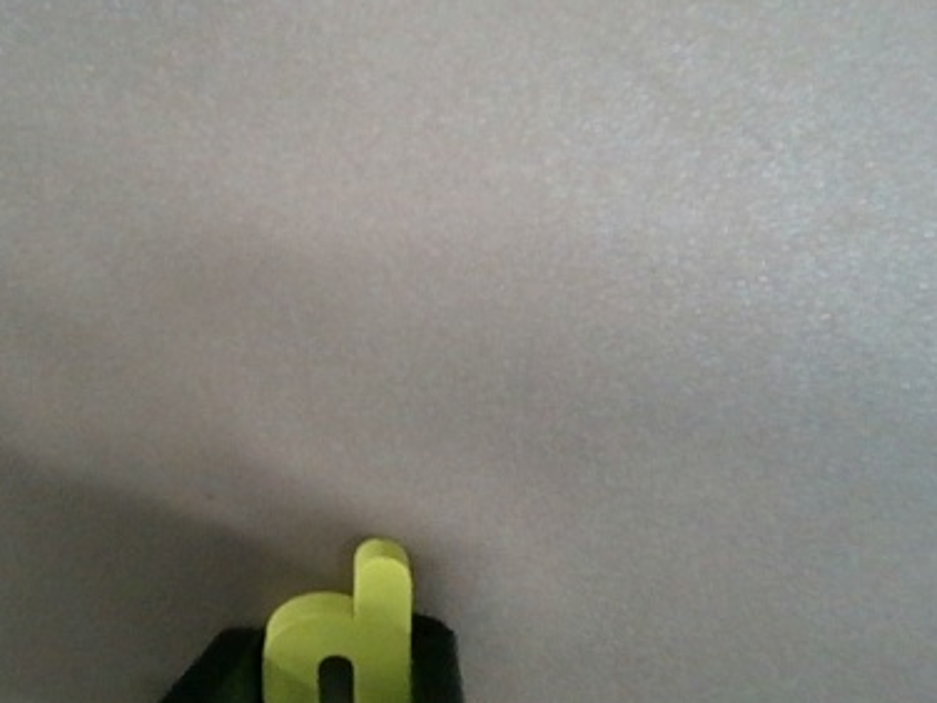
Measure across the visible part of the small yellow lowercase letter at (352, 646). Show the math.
True size ≈ 2.2 cm
Endpoints: (262, 646), (409, 646)
Size in pixels = 409 - 262 = 147 px
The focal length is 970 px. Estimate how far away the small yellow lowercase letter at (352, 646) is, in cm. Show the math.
Distance = focal length · true size / size in pixels = 970 · 2.2 / 147 = 14.5 cm
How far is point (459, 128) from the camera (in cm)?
13.6
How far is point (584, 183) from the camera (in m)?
0.139
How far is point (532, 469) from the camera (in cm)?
15.0
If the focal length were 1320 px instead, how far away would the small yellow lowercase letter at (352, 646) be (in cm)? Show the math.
Distance = focal length · true size / size in pixels = 1320 · 2.2 / 147 = 19.8 cm
